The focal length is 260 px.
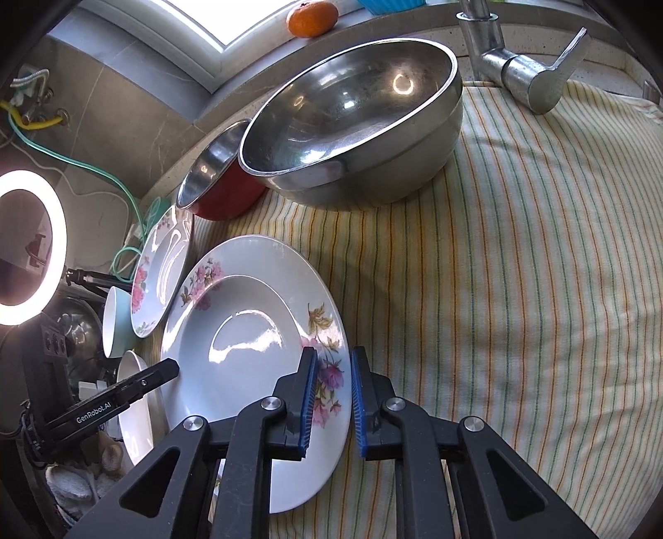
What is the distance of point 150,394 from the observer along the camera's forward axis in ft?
0.70

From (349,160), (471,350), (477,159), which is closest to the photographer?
(349,160)

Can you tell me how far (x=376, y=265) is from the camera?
0.15 m

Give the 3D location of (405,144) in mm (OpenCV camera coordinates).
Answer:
(28, -56, 86)

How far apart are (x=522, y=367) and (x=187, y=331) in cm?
24.4

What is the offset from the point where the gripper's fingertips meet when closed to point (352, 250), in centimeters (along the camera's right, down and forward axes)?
(1.1, -6.0, 2.8)

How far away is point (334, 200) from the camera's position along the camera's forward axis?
4.86 inches

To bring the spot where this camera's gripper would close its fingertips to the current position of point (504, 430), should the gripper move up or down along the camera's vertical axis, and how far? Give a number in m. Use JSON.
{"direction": "down", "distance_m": 0.033}

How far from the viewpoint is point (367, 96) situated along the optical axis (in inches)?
5.63

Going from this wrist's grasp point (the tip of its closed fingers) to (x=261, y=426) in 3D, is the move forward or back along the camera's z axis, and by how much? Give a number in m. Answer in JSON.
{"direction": "back", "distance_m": 0.065}

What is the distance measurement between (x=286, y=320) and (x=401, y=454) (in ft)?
0.36

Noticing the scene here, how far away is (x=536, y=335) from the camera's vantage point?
0.313ft

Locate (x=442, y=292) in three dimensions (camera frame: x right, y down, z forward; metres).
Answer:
(0.057, 0.002, 0.126)

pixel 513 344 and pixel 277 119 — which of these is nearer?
pixel 513 344

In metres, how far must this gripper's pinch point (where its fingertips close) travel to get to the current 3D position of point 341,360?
0.01

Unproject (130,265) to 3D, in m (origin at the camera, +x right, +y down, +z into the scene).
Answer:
(-0.457, -0.052, 0.444)

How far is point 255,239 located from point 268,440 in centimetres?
13.3

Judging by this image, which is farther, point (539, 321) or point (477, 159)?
point (477, 159)

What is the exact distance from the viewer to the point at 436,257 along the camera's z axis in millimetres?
132

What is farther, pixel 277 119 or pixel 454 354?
pixel 277 119

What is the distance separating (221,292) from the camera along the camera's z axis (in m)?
0.19

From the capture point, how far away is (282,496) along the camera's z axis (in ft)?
0.36

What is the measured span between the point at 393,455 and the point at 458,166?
0.16m

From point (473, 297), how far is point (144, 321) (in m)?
0.34

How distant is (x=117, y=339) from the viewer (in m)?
0.25

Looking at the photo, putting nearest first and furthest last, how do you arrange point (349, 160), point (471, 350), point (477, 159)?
point (349, 160) → point (471, 350) → point (477, 159)

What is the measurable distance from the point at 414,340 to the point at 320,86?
19.0 cm
